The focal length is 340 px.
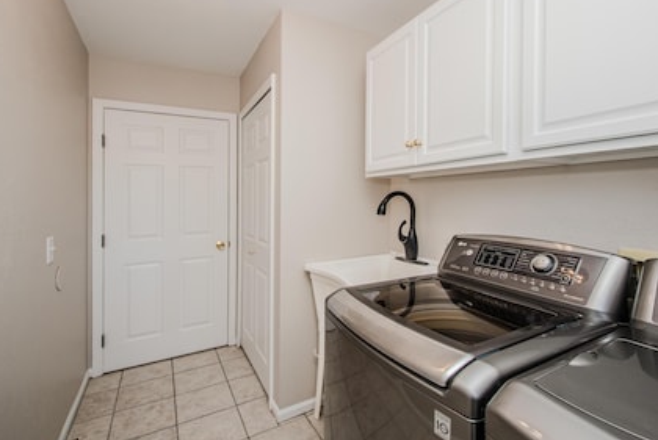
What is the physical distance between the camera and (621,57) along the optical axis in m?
0.70

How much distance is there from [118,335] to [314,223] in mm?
1922

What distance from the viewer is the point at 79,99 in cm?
258

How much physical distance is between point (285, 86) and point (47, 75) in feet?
3.67

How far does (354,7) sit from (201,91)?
5.70 feet

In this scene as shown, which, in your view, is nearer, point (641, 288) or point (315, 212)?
point (641, 288)

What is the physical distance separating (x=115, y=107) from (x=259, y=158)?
1258 millimetres

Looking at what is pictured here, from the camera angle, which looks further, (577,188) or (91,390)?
(91,390)

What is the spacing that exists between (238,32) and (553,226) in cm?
223

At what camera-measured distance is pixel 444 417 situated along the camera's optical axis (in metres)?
0.66

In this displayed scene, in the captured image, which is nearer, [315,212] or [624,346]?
[624,346]

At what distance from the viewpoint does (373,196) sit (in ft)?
7.37

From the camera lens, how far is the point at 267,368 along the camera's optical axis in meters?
2.46

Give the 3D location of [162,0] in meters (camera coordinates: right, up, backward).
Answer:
(-0.90, 1.25, -2.00)

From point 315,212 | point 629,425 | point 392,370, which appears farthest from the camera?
point 315,212

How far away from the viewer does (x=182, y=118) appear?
3.05m

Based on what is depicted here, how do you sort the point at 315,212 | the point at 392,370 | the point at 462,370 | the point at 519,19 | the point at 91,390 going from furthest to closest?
the point at 91,390
the point at 315,212
the point at 519,19
the point at 392,370
the point at 462,370

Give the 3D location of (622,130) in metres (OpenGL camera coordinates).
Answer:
(0.76, 0.23, -0.72)

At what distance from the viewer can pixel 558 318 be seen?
0.83 metres

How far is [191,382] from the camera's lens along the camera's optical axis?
2.74m

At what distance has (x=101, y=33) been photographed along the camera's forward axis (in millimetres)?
2490

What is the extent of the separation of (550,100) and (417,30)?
0.78 metres

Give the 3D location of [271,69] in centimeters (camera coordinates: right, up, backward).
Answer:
(-33, 98, -219)
